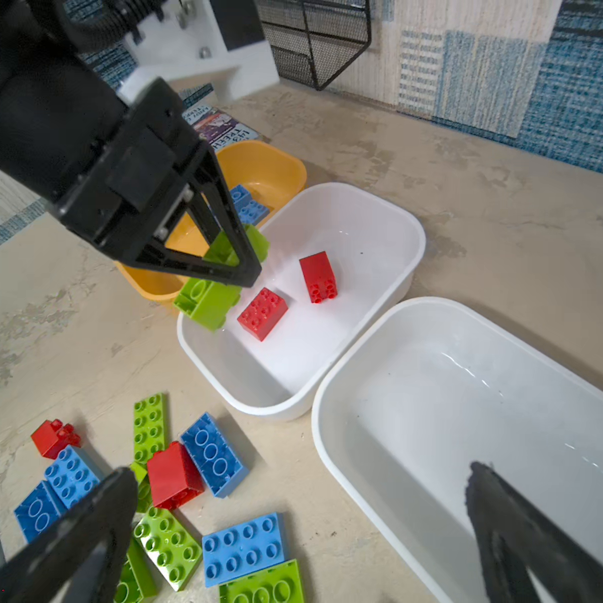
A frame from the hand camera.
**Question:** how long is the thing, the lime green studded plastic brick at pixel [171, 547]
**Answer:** 6.3 cm.

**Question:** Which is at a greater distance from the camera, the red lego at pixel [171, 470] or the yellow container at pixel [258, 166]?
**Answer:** The yellow container.

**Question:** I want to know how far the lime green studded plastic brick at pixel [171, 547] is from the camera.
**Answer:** 28.3 cm.

